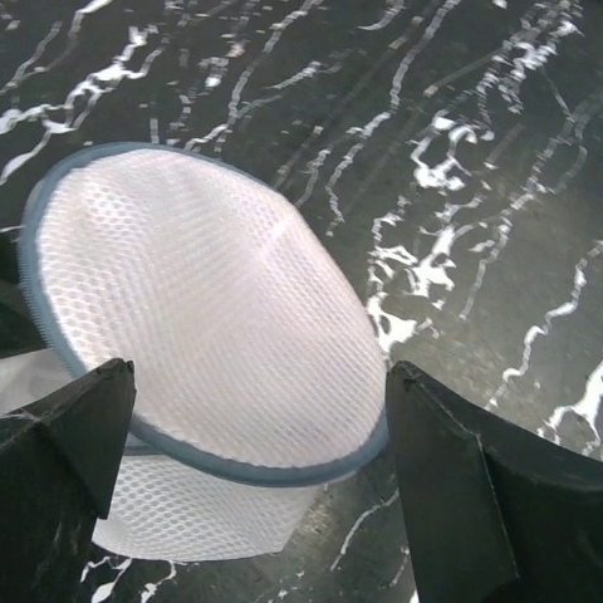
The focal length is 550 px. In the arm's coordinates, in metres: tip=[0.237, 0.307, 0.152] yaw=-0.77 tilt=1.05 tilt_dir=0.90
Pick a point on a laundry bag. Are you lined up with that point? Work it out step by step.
Laundry bag: pixel (182, 277)
Going straight down, the gripper lands at: (291, 379)
Offset right in the picture ~ -0.038 m
Offset up in the picture ~ 0.038 m
Picture right, in the arm's axes = (cos(yaw), sin(yaw)) = (cos(-0.77), sin(-0.77)) = (0.718, -0.696)
Picture up, in the arm's axes = (-sin(yaw), cos(yaw)) = (0.696, 0.718)
Move = offset right * picture right + offset up * picture up = -0.038 * (0.718, -0.696) + 0.038 * (0.696, 0.718) = (-0.001, 0.054) m
New position = tip + move = (0.237, 0.307) + (-0.001, 0.054) = (0.236, 0.361) m
Length of the move = sqrt((-0.001)**2 + 0.054**2) = 0.054 m
Lined up (within 0.02 m)? 0.054 >= 0.02, so no
